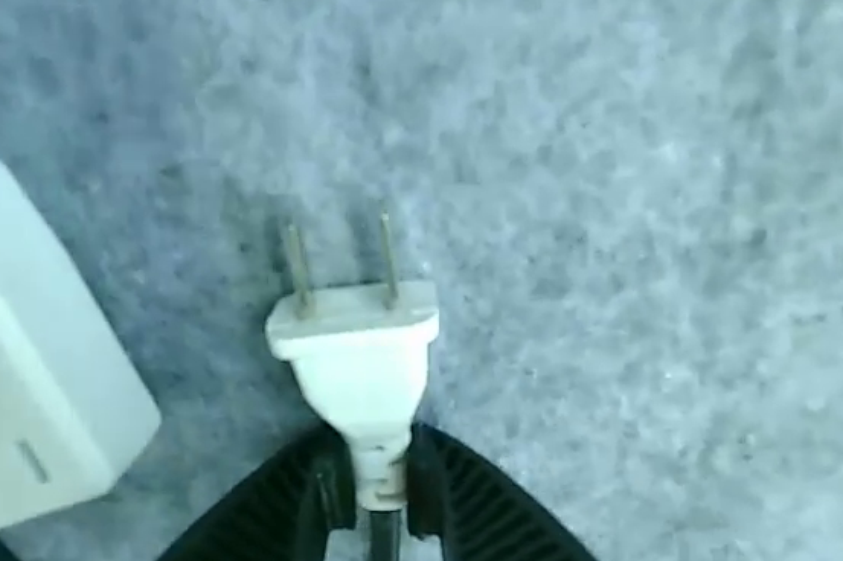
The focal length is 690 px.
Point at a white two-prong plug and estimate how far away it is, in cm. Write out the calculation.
Position in the image: (355, 343)
Edge pixels: (269, 342), (427, 372)
Span in pixels = sqrt((427 - 269)^2 + (372 - 342)^2) = 161 px
Physical span: about 2.4 cm
Distance = focal length * physical span / span in pixels = 690 * 2.4 / 161 = 10.3 cm
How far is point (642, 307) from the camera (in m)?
0.11
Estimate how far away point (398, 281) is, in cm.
10.5
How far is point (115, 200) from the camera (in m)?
0.10
